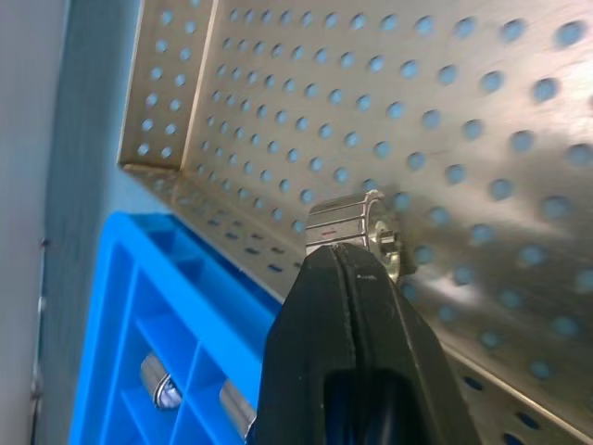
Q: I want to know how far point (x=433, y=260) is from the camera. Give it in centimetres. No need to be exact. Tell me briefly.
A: Point (x=433, y=260) sits 13 centimetres from the camera.
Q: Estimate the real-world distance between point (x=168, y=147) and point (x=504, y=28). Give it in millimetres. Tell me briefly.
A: A straight line from point (x=168, y=147) to point (x=504, y=28) would be 183 millimetres long.
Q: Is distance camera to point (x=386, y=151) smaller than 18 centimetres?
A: yes
